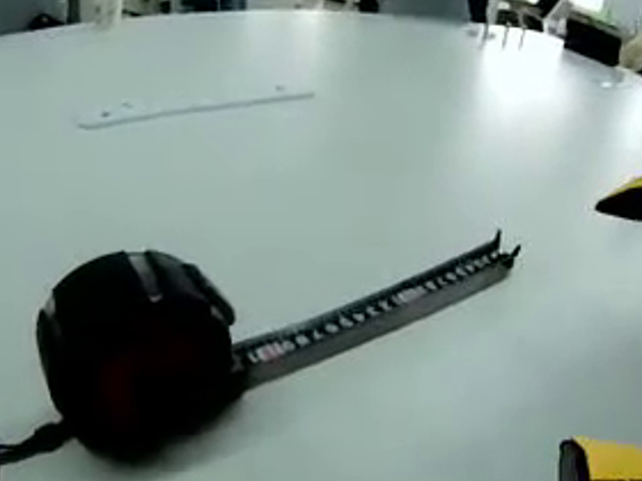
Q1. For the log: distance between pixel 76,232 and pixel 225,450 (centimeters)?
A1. 20.8 centimeters

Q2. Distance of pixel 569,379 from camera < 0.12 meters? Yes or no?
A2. no

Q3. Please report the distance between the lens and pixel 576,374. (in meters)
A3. 0.280 meters

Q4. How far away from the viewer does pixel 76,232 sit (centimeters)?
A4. 33.1 centimeters

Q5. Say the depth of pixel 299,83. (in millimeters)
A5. 675 millimeters

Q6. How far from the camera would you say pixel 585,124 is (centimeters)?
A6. 75.9 centimeters

